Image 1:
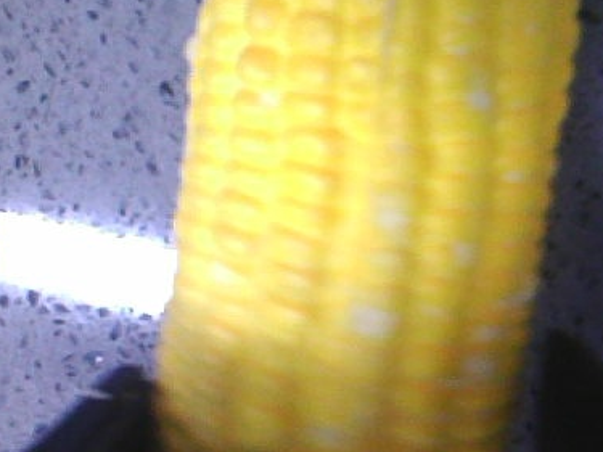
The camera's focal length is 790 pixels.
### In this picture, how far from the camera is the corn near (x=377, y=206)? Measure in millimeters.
93 mm

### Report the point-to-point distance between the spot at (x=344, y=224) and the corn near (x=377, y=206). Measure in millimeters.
4 mm

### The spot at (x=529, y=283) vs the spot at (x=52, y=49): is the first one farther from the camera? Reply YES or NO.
NO

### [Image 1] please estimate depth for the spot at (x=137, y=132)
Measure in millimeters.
144 mm

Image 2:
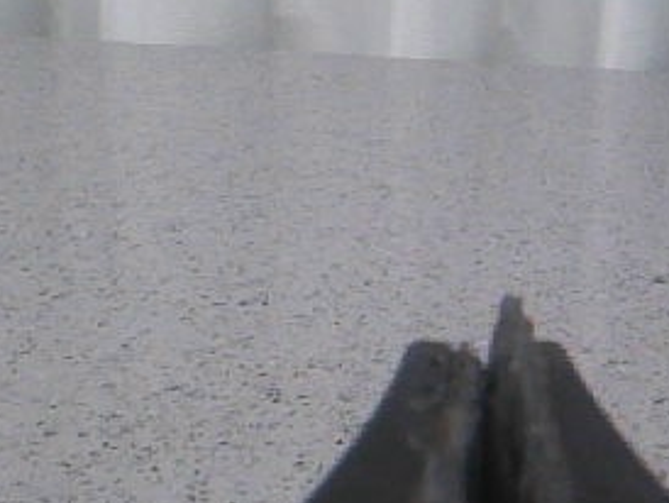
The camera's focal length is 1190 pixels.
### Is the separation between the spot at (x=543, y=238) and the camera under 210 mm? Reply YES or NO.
NO

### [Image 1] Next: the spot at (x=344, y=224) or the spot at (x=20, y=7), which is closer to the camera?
the spot at (x=344, y=224)

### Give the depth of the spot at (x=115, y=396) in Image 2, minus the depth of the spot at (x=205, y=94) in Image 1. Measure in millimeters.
243 mm

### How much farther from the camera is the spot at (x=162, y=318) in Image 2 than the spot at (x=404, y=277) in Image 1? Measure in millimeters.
297 mm

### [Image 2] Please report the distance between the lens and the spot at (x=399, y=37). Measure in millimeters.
739 mm

